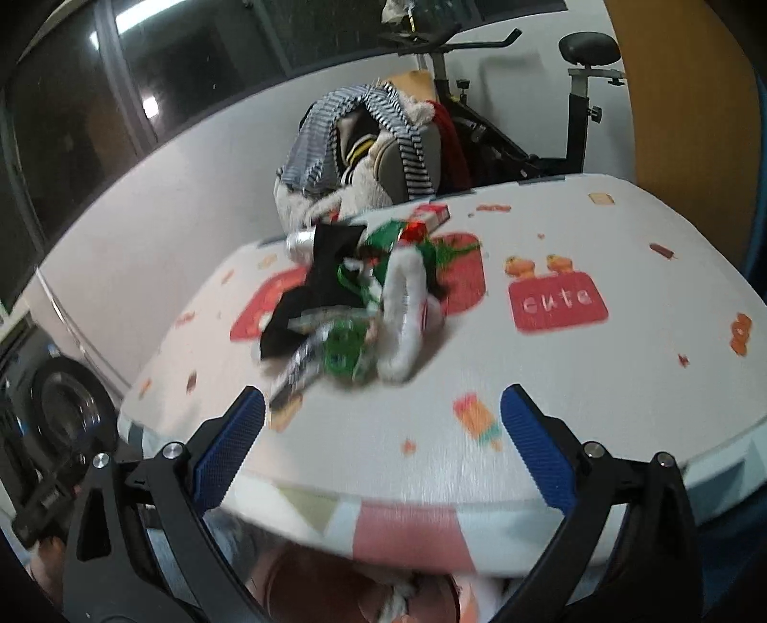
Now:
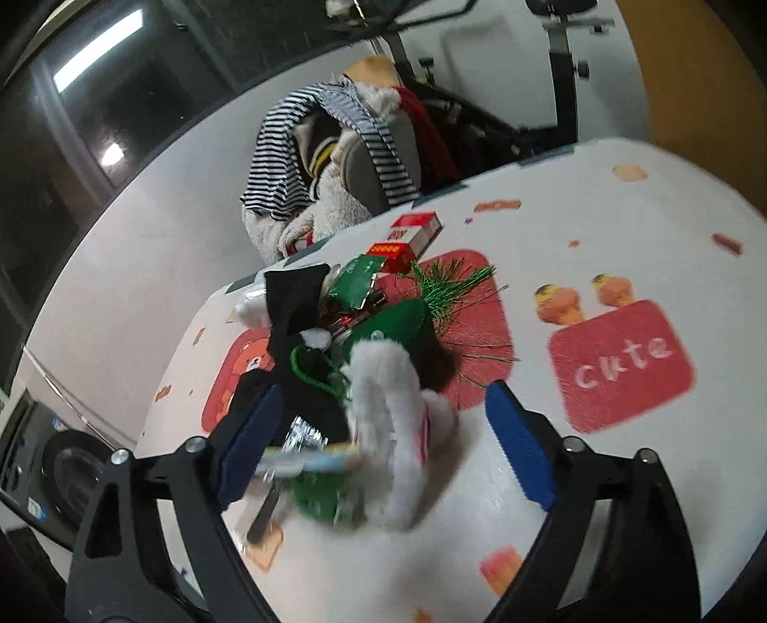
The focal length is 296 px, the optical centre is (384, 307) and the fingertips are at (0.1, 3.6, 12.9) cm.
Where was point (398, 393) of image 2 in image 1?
[415, 276]
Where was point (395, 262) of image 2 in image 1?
[412, 233]
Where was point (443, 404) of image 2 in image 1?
[437, 307]
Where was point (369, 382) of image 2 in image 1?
[398, 269]
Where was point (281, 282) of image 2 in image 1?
[330, 230]
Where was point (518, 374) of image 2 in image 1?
[486, 301]
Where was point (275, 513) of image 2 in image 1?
[301, 382]
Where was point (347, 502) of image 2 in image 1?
[365, 359]
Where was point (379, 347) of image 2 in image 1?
[408, 250]
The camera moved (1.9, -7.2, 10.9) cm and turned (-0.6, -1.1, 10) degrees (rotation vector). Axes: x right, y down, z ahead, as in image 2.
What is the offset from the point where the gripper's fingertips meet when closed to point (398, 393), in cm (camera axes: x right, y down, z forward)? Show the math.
In image 1: (415, 276)
Lens distortion: small
With the camera's turn undone = (415, 276) rotated by (0.6, 1.1, -10) degrees = (415, 267)
Disparity in y = 267 - 393 = -126 px
Pixels from centre = 267 - 307 = -40 px
Depth = (focal length × move down - pixels from centre × move ahead) / disparity = (296 × (-7.2) - (-40) × 10.9) / (-126) = (-2131.2 - (-436)) / (-126) = -1695.2 / (-126) = 13.5 cm
Right of the camera = (x - centre x) × depth / focal length = (398 - 384) × 13.5 / 296 = 0.6 cm
Down from the camera = (y - centre y) × depth / focal length = (393 - 307) × 13.5 / 296 = 3.9 cm
From the fingertips = (right, down, depth) - fingertips = (0.6, 3.9, 13.5) - (0.1, 3.6, 12.9) = (0.5, 0.3, 0.6) cm
Between the fingers? yes
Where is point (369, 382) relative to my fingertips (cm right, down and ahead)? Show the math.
In image 1: (398, 269)
Lens distortion: small
With the camera's turn undone = (398, 269) rotated by (0.6, 1.1, -10) degrees = (397, 263)
Disparity in y = 263 - 382 = -119 px
Pixels from centre = 263 - 307 = -44 px
Depth = (focal length × move down - pixels from centre × move ahead) / disparity = (296 × (-7.2) - (-44) × 10.9) / (-119) = (-2131.2 - (-479.6)) / (-119) = -1651.6 / (-119) = 13.9 cm
Right of the camera = (x - centre x) × depth / focal length = (369 - 384) × 13.9 / 296 = -0.7 cm
Down from the camera = (y - centre y) × depth / focal length = (382 - 307) × 13.9 / 296 = 3.5 cm
From the fingertips = (right, down, depth) - fingertips = (-0.7, 3.5, 13.9) - (0.1, 3.6, 12.9) = (-0.8, -0.1, 1.0) cm
Between the fingers? maybe
